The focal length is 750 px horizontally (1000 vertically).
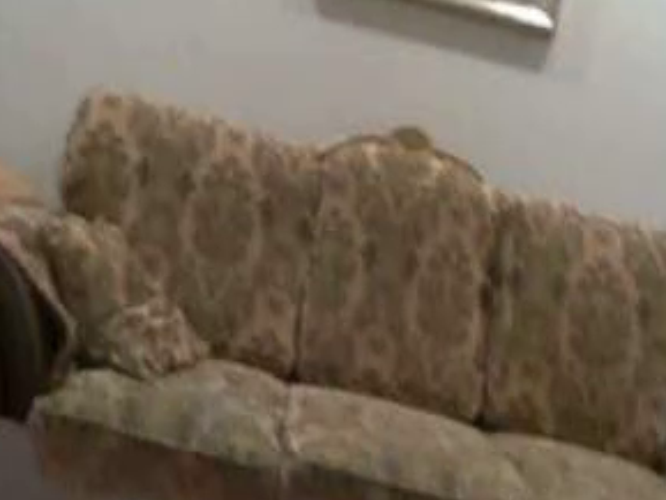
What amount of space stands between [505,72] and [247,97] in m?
0.860

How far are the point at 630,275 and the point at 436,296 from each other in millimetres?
567

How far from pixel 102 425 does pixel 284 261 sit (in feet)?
2.543

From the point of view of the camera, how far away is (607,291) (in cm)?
220.5

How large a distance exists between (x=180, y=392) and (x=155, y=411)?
0.093m

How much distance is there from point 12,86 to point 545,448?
1.879m

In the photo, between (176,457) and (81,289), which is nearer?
(176,457)

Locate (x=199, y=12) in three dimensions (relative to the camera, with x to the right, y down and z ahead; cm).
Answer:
(-44.8, -58.9, 247.3)

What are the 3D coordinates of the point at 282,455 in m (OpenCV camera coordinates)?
(-0.112, 0.328, 1.588)

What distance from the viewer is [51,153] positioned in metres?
2.461

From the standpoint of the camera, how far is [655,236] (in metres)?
2.267

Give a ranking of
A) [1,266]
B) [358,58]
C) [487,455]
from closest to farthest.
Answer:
[1,266], [487,455], [358,58]

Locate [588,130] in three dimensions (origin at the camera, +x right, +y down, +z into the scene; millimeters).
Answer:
(846, -299, 2545)

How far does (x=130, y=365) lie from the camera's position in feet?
5.567

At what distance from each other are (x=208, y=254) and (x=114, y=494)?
3.848ft

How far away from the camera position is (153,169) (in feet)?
7.082

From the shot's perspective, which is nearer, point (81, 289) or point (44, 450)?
point (44, 450)

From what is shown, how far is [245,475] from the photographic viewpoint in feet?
3.853

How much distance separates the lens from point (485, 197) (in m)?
2.270

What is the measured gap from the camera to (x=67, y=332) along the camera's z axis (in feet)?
5.386

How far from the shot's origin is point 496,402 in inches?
85.23

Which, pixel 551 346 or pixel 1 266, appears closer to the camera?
pixel 1 266

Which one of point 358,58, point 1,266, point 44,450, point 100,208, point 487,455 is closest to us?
point 44,450
